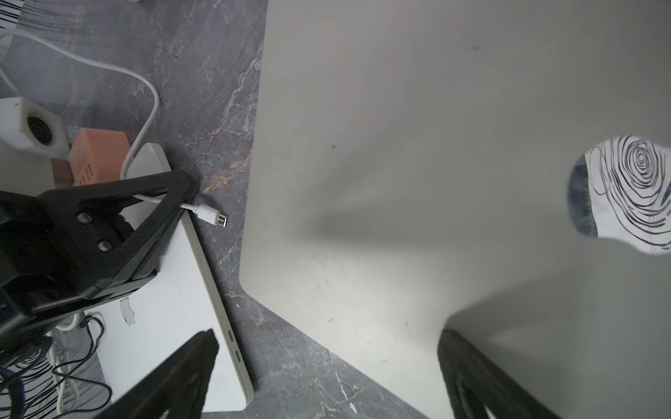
Q: distance between the surface at (239,354) and the surface at (480,221)? Reply in plain English.

0.183 metres or so.

Q: distance between the surface at (384,171) and the surface at (99,215)? Reply in plain English.

0.190 metres or so.

Q: distance between the surface at (522,189) and the surface at (491,151)? Reply in plain English.

0.016 metres or so.

Hey, which is nearer the camera, the surface at (384,171) or the surface at (520,177)? Reply in plain English.

The surface at (520,177), it seems.

Under 0.04 metres from the camera, the surface at (491,151)? Answer yes or no.

no

